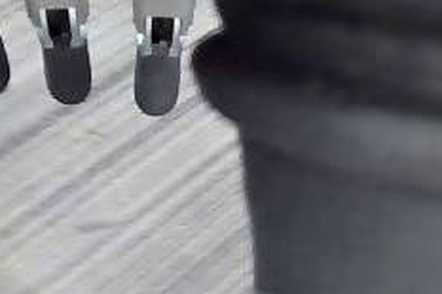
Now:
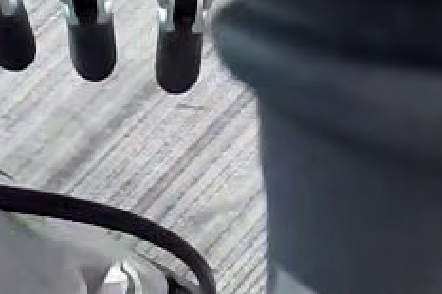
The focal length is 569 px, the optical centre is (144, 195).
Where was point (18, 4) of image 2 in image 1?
moved
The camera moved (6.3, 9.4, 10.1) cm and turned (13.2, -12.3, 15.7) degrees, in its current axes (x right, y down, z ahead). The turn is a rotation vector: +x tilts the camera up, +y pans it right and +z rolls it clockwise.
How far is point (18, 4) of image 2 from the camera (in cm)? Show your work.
Same point in image 1: it moved, so can't triangulate
Estimated depth: about 16.5 cm
